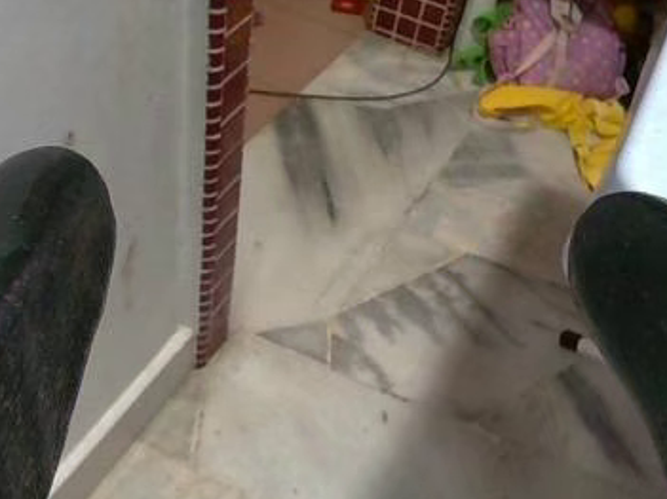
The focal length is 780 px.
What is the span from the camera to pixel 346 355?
41.32 inches

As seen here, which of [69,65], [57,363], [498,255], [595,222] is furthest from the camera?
[498,255]

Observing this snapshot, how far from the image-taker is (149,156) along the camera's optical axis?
692 mm

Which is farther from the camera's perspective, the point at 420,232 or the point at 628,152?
the point at 420,232

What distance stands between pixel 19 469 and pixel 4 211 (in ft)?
0.09

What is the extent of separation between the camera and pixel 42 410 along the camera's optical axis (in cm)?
7.6

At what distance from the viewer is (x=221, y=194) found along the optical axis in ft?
2.64

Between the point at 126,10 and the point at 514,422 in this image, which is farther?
the point at 514,422

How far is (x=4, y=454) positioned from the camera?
0.221ft

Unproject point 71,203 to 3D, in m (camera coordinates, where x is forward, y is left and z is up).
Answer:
(0.086, 0.030, 0.005)

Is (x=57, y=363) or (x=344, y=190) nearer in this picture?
(x=57, y=363)

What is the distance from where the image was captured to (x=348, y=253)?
3.853ft

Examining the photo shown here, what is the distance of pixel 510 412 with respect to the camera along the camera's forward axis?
1.03 m

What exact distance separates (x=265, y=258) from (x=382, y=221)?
0.691 ft

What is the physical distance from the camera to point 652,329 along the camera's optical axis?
3.49 inches

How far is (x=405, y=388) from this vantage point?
1.03 meters

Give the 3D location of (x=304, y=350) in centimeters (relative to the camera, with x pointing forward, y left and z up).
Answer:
(104.7, 3.8, -13.4)

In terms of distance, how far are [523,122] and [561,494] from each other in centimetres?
73.5

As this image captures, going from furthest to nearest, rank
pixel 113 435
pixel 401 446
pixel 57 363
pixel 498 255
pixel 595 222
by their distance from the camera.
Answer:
pixel 498 255, pixel 401 446, pixel 113 435, pixel 595 222, pixel 57 363

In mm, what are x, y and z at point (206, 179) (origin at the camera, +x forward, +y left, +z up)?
(775, 129, 71)

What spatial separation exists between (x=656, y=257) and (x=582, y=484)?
3.168ft

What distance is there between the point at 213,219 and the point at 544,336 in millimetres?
546

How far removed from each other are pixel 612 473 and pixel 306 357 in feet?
1.33
